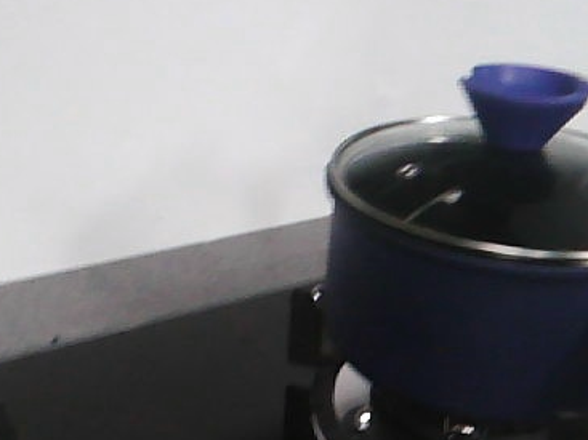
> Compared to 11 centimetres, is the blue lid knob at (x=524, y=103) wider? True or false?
False.
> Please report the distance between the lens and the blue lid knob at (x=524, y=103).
34.2 centimetres.
